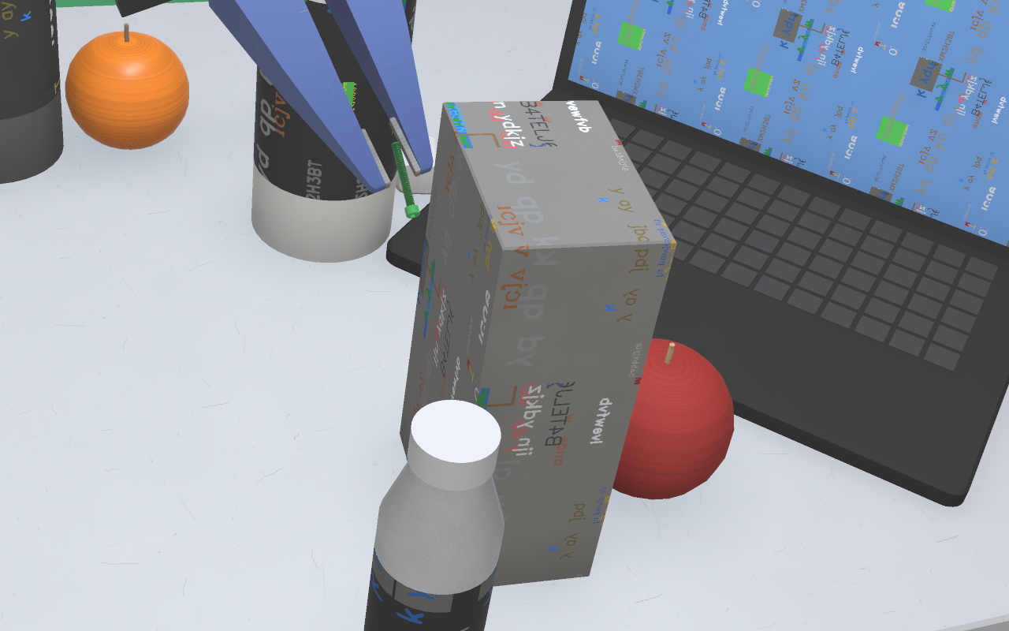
Straight-line distance, the spot at column 717, row 170 to the spot at column 701, row 262 in centimetres? Roughly is fine. Number only.

10

What's the as-the-crow-flies distance from the box seen at column 539, row 312 to the laptop seen at column 821, row 210 in centimetres? Roughly is fine. Number only.

38

How far does the box seen at column 539, row 312 lie from the point of view of this shot in centimetres? Roughly is fine. Number only.

53

What's the camera's distance to the laptop seen at column 821, row 210 in centimetres? Roughly is fine. Number only.

86

Say how far the bottle seen at column 439, row 526 is from the bolt seen at column 409, row 200. Use centimetres. Roughly is fine. Number only.

11

What's the camera depth reading for the bottle seen at column 439, row 526 in centimetres? Roughly is fine. Number only.

49

